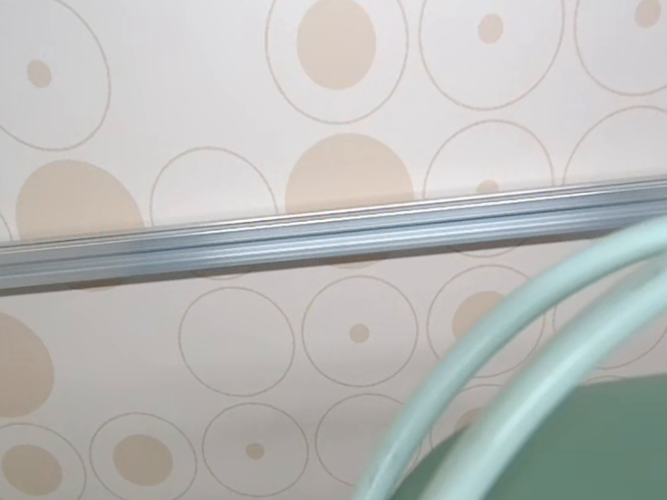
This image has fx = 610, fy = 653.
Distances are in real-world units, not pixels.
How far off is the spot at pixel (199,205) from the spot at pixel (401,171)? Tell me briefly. Looks like 6.5 inches.
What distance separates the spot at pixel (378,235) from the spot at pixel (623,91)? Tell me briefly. Looks like 8.2 inches.
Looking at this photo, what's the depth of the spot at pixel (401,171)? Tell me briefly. 19.4 inches or so.
